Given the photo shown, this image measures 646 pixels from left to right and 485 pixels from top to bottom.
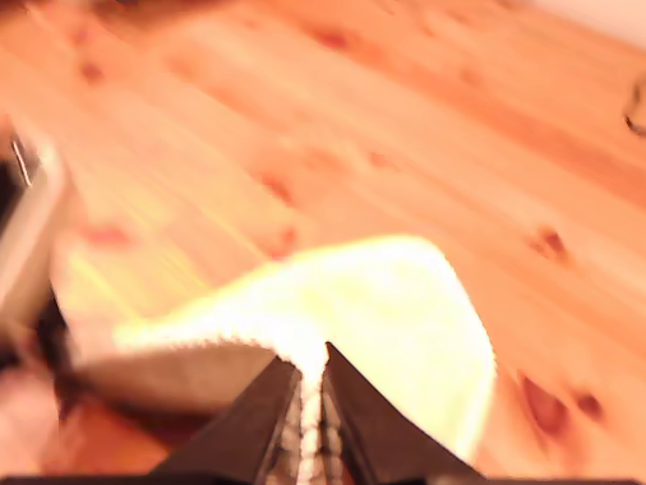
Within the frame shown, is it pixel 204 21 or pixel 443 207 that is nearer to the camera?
pixel 443 207

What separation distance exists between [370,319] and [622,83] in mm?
395

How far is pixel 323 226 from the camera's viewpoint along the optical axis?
17.44 inches

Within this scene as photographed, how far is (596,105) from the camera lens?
554 millimetres

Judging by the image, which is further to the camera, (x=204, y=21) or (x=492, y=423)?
(x=204, y=21)

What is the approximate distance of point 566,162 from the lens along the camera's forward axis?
49.8 centimetres

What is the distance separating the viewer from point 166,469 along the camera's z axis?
7.9cm

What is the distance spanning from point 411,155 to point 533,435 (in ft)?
0.814

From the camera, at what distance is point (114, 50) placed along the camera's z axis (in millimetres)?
596

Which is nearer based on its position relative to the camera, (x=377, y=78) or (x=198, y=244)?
(x=198, y=244)

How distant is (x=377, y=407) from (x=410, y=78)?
1.700 ft

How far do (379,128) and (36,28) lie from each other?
0.397 meters

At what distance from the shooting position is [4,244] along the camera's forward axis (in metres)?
0.181

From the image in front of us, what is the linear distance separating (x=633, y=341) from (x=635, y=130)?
0.232m

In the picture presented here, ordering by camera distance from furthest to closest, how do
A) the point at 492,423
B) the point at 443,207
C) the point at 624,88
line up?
the point at 624,88 → the point at 443,207 → the point at 492,423

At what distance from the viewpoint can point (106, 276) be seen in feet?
1.323

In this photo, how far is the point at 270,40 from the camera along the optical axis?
61.6cm

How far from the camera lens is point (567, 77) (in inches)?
22.99

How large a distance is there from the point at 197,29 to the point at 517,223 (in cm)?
40.0

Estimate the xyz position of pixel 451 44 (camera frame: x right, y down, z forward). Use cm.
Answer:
(13.5, -21.0, 61.9)

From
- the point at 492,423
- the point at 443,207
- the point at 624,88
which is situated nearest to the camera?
the point at 492,423

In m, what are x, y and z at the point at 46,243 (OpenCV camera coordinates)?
(-0.092, 0.000, 0.191)

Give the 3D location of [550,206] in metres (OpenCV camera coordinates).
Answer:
(0.178, -0.029, 0.464)
